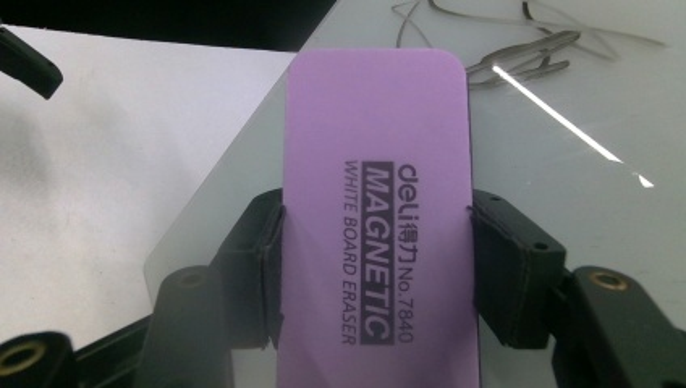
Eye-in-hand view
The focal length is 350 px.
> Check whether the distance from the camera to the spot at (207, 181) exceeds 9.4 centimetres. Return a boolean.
True
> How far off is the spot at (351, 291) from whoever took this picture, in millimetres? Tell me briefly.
The camera is separated from the spot at (351, 291) by 87 millimetres.
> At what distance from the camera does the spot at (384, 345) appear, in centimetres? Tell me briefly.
From where the picture was taken, the spot at (384, 345) is about 9 centimetres away.
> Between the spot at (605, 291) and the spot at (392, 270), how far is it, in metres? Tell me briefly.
The spot at (605, 291) lies at a distance from the spot at (392, 270) of about 0.04 metres.
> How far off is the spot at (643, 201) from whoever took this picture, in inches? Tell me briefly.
The estimated depth of the spot at (643, 201) from the camera is 4 inches.
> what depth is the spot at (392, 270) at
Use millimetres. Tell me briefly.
Relative to the camera, the spot at (392, 270) sits at a depth of 87 millimetres.
